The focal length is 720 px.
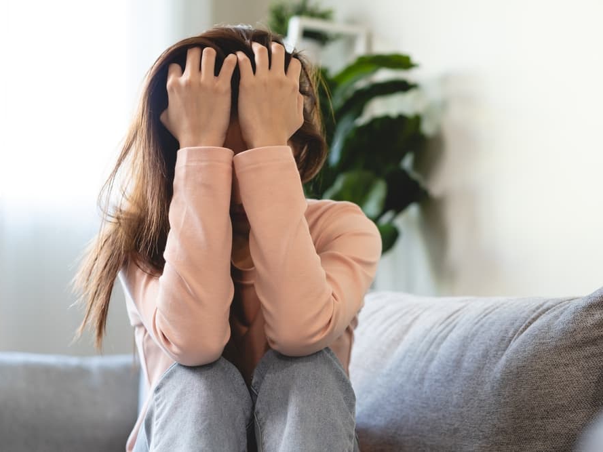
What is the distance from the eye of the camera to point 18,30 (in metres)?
2.15

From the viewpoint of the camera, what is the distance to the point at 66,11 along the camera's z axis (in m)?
2.21

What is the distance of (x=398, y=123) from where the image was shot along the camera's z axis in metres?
1.96

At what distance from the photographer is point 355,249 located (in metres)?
1.04

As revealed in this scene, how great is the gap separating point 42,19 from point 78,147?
1.30ft

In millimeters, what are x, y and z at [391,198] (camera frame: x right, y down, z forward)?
(239, -74, 1931)

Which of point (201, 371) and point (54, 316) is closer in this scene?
point (201, 371)

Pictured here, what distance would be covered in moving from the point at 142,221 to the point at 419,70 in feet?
4.02

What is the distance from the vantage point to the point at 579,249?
1473 mm

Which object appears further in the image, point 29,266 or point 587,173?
point 29,266

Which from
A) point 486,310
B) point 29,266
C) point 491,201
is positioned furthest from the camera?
point 29,266

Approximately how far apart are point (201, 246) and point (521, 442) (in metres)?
0.47

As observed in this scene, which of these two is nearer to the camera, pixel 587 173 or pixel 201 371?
pixel 201 371

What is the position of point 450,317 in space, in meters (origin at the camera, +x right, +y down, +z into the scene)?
(0.23, 0.14, 1.14)

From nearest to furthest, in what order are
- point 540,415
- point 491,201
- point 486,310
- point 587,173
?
1. point 540,415
2. point 486,310
3. point 587,173
4. point 491,201

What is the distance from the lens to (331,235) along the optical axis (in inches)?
42.6

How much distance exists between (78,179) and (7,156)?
21 centimetres

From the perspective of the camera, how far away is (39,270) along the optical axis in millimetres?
2175

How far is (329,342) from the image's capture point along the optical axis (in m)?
0.93

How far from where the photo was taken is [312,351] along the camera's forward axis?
35.5 inches

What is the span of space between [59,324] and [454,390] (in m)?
1.51

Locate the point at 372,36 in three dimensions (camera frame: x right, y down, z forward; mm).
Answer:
(224, -602, 2302)

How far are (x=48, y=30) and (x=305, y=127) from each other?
1348 millimetres
